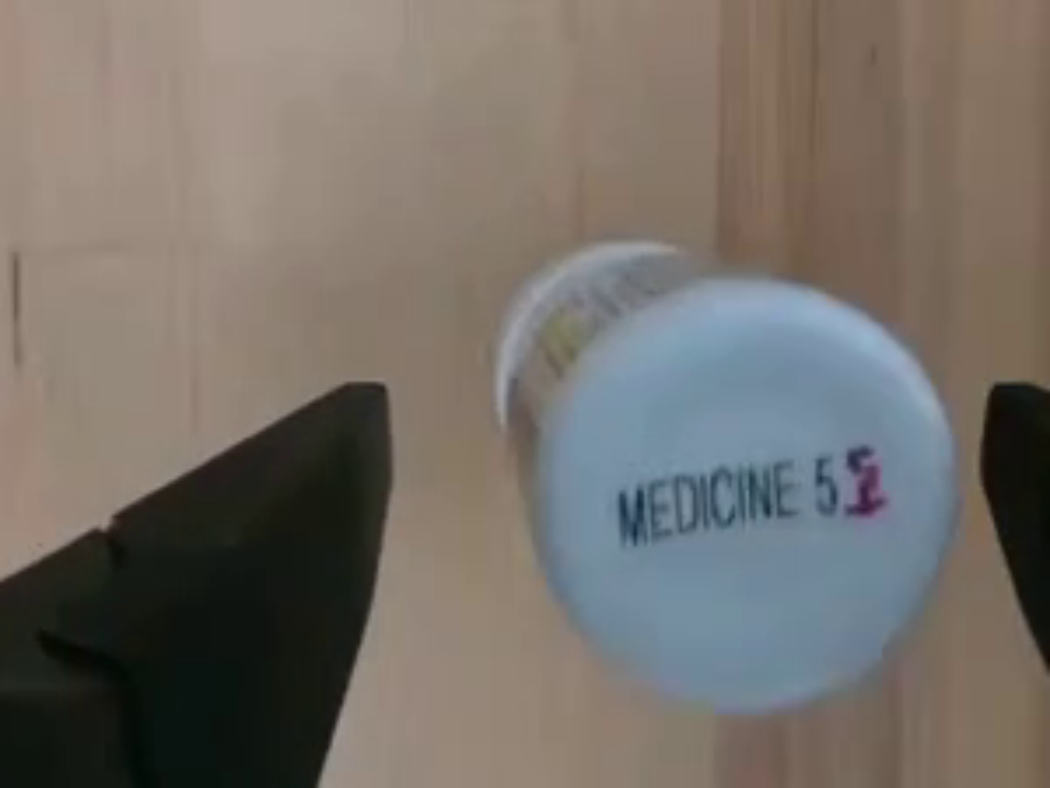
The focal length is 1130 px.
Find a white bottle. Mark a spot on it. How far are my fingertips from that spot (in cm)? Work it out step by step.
Where the fingertips would meet: pixel (704, 423), depth ≈ 10.9 cm
White bottle: pixel (722, 415), depth ≈ 8.7 cm
Forward = object depth − fingertip depth = 8.7 − 10.9 = -2.2 cm
Right of the fingertips ≈ -0.1 cm
Down from the fingertips ≈ -0.4 cm
Distance = √(forward² + right² + down²) = √((-2.2)² + (-0.1)² + (-0.4)²) = 2.2 cm
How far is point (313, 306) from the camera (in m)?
0.148
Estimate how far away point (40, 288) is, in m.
0.145
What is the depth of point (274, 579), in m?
0.077
